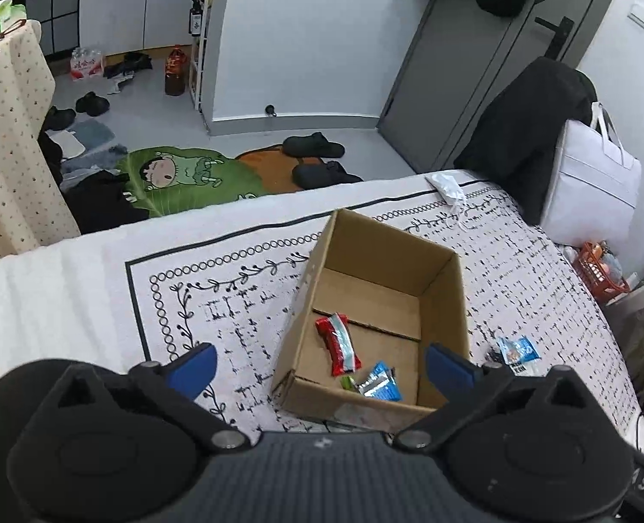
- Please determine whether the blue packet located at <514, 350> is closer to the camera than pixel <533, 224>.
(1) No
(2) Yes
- 2
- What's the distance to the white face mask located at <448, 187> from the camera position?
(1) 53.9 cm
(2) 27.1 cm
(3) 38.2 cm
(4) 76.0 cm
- 1
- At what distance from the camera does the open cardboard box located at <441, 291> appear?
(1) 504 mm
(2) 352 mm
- 2
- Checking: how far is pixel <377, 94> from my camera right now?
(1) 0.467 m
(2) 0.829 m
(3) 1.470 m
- 3
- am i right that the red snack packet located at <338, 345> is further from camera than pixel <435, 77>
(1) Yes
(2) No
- 2
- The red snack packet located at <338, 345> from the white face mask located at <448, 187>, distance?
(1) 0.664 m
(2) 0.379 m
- 2
